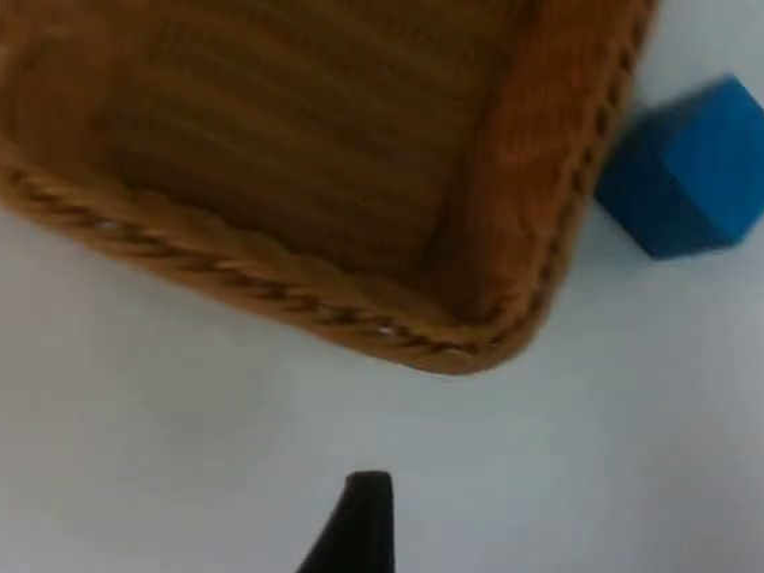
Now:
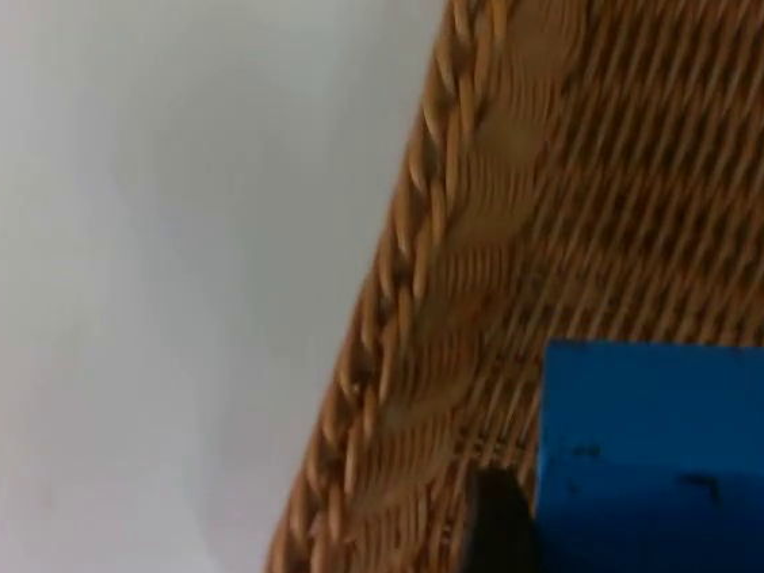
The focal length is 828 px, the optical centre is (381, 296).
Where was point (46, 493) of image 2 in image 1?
out of view
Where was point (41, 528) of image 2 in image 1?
out of view
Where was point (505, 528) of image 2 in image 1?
on the gripper
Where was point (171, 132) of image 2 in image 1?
out of view
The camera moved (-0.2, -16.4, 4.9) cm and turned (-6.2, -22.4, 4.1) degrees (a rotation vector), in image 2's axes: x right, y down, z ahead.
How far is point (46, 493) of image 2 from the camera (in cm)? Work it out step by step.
In image 1: out of view, so can't triangulate
Depth ≈ 26.4 cm
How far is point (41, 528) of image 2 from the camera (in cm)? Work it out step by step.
In image 1: out of view, so can't triangulate
Depth ≈ 26.4 cm
